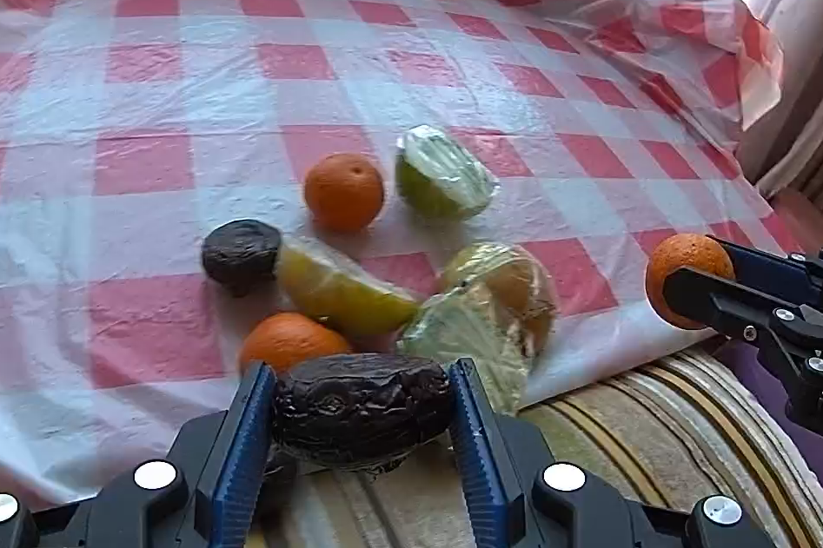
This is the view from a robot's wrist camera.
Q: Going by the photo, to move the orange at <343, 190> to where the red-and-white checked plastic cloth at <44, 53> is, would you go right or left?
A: left
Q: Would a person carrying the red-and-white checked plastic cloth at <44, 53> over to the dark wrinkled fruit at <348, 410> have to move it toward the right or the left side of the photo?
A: right
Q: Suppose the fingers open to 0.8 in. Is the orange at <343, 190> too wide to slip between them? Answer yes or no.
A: yes
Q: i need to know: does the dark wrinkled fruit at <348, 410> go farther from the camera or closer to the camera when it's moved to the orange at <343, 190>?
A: farther
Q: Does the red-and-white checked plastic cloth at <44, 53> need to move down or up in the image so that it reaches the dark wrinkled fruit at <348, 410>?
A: down
